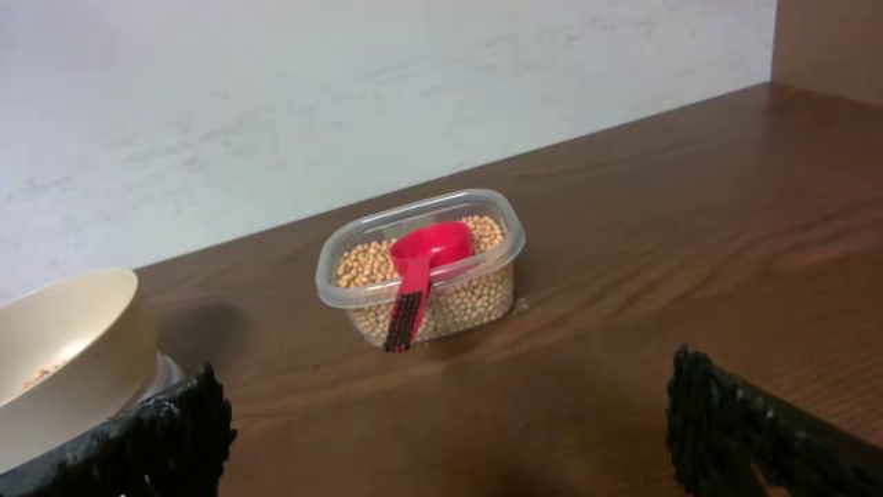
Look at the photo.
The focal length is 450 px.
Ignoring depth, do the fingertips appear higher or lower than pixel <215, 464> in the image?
The fingertips are higher in the image.
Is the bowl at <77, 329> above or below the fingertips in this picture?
In the picture, the bowl at <77, 329> is above the fingertips.
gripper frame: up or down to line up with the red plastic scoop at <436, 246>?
Go down.
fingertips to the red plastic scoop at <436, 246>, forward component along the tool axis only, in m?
Approx. 0.249 m.
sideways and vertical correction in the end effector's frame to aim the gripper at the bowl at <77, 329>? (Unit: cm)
You'd move 30.5 cm to the left and 14.8 cm down.
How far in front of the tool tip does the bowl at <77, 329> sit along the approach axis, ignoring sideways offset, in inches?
9.3 in from the fingertips.
